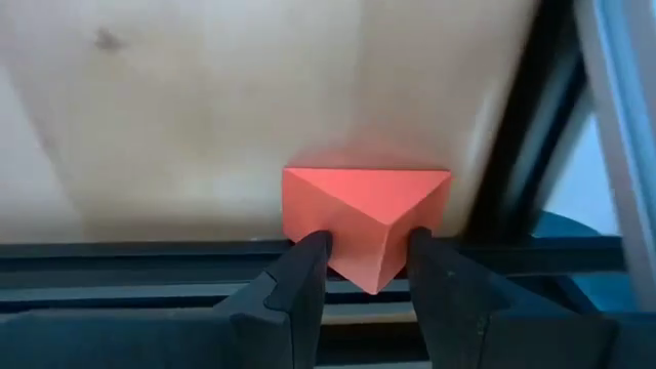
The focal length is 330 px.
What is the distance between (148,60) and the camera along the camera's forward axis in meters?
0.09

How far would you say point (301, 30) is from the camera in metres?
0.08

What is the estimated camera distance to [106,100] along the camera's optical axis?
0.305ft

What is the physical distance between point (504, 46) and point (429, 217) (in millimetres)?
55

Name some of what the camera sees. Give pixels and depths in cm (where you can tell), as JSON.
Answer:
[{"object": "black frame rail", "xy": [236, 269]}, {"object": "red wedge-shaped block", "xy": [365, 221], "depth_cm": 9.7}]

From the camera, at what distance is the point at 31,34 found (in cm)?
8.2

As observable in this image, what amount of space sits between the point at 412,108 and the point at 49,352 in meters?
0.09

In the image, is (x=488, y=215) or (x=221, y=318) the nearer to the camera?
(x=221, y=318)

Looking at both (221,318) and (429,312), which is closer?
(221,318)

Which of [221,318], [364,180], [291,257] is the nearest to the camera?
[221,318]

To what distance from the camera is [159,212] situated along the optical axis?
0.12 meters

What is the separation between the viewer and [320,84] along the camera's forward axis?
93mm

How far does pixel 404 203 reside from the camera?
10.0 cm

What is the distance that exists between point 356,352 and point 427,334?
0.189 feet

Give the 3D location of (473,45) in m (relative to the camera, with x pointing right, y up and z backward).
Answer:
(0.038, 0.038, -0.088)

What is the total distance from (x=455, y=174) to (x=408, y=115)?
2.9 centimetres

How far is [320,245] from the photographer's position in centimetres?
9.2

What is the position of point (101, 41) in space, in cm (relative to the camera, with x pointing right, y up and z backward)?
(-5.8, 3.7, -8.4)
